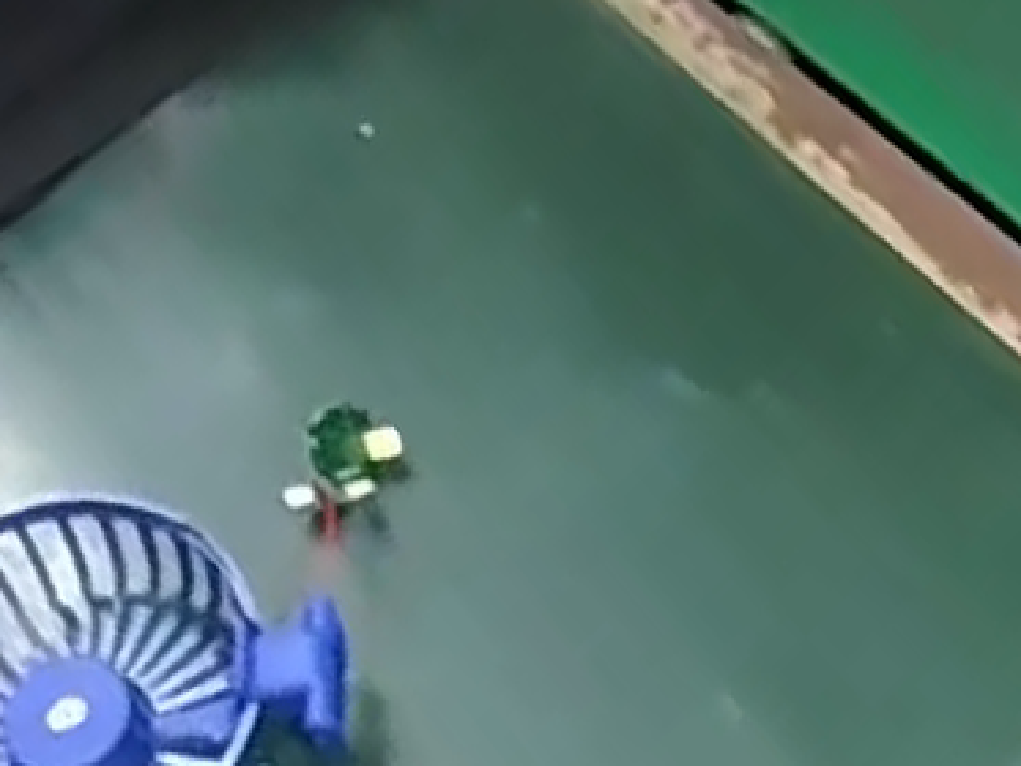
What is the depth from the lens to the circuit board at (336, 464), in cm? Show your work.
Edges: (284, 503), (399, 430)
Real size parallel to the image plane: about 3.2 cm
Apparent size = sqrt((399 - 284)^2 + (503 - 430)^2) = 136 px
Focal length: about 1840 px
Depth = focal length * real size / apparent size = 1840 * 3.2 / 136 = 43.3 cm
